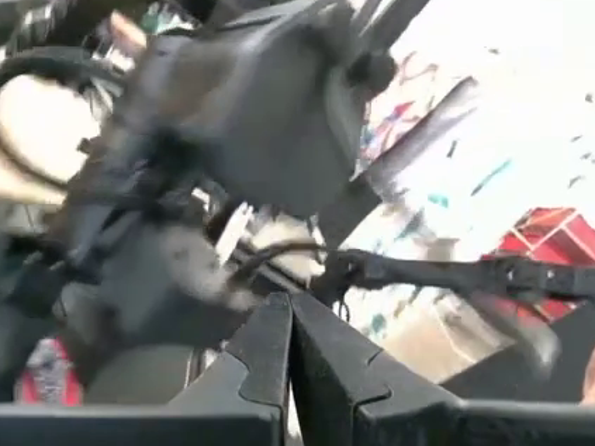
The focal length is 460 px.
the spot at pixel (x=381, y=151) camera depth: 145 inches
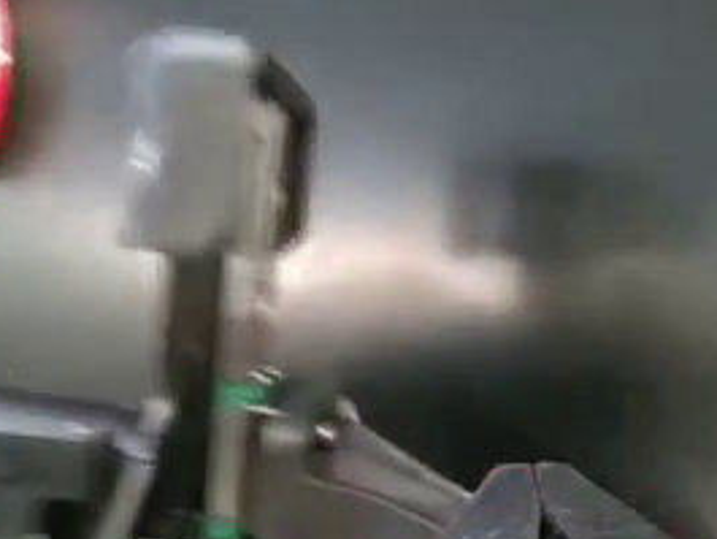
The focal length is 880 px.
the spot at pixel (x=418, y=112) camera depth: 9 inches
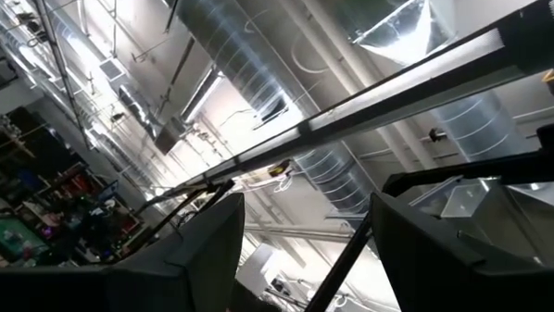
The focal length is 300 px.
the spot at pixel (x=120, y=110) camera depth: 183 inches
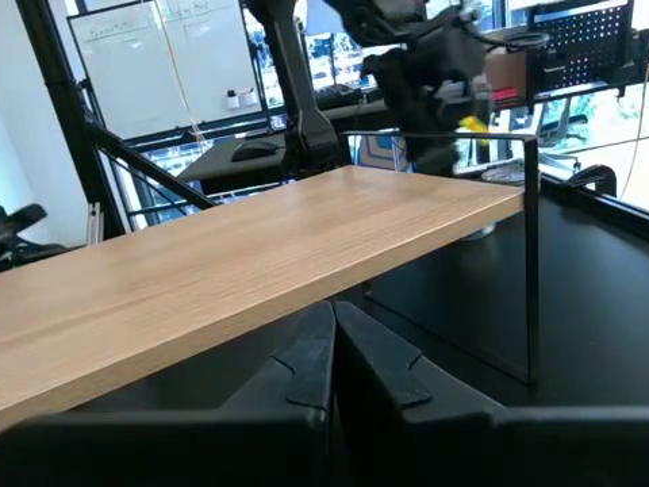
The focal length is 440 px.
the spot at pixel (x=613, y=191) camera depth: 26 inches
